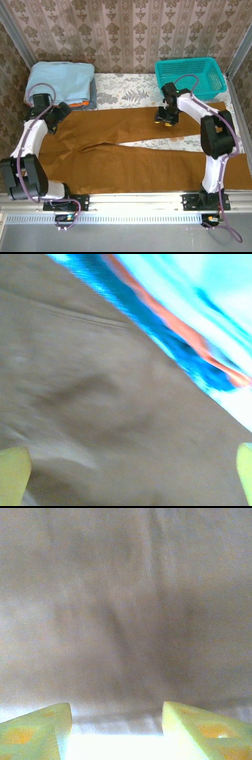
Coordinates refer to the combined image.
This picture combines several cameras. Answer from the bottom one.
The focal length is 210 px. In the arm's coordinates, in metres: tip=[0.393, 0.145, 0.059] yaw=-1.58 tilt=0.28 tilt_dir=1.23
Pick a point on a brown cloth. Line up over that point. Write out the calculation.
Brown cloth: pixel (113, 613)
Spot straight below the gripper: (134, 665)
Error right in the picture: about -0.013 m
Error up in the picture: about 0.035 m
Picture right, in the arm's axes = (cos(yaw), sin(yaw)) = (cos(-1.58), sin(-1.58)) = (-0.009, -1.000)
Picture up, in the arm's axes = (-sin(yaw), cos(yaw)) = (1.000, -0.009)
Move = error right * picture right + error up * picture up = -0.013 * (-0.009, -1.000) + 0.035 * (1.000, -0.009) = (0.035, 0.013) m
Target = tip + move = (0.393, 0.145) + (0.035, 0.013) = (0.428, 0.158) m
Distance to move = sqrt(0.035^2 + 0.013^2) = 0.037 m
Lined up to begin with (within 0.02 m)? 0.037 >= 0.02, so no
